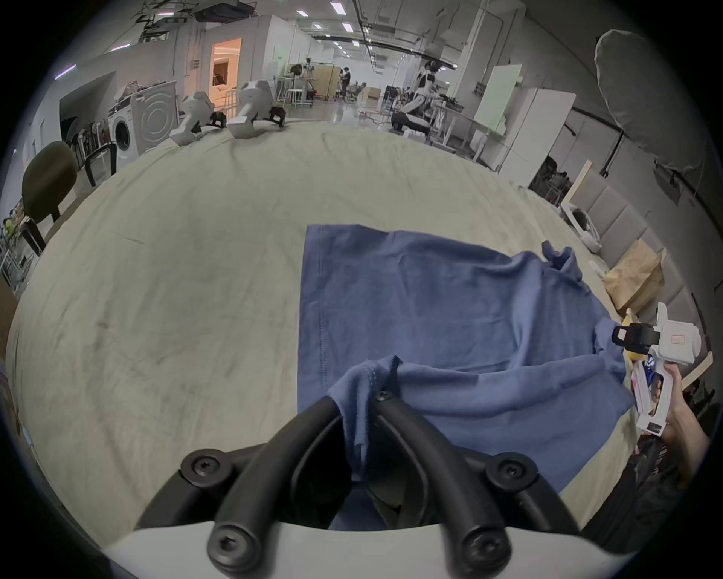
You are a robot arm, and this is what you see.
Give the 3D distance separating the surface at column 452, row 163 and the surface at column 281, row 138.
around 519mm

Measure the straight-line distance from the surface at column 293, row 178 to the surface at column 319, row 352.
around 269mm

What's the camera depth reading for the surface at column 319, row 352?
around 140mm

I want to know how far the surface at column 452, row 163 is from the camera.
around 575mm

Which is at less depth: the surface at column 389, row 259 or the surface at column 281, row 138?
the surface at column 389, row 259

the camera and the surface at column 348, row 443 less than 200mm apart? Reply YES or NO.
YES

